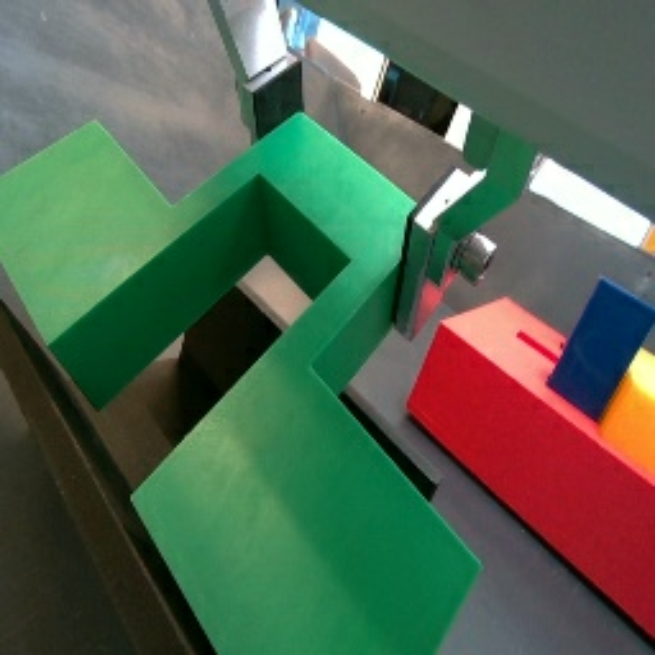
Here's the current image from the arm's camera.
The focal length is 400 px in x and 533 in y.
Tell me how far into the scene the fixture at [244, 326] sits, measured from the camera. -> 16.2 centimeters
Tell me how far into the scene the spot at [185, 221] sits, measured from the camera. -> 12.3 centimeters
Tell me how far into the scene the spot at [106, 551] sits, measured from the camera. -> 7.9 centimeters
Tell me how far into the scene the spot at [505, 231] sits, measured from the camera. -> 50.4 centimeters
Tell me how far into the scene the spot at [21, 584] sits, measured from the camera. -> 10.3 centimeters
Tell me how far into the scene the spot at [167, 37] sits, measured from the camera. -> 36.4 centimeters
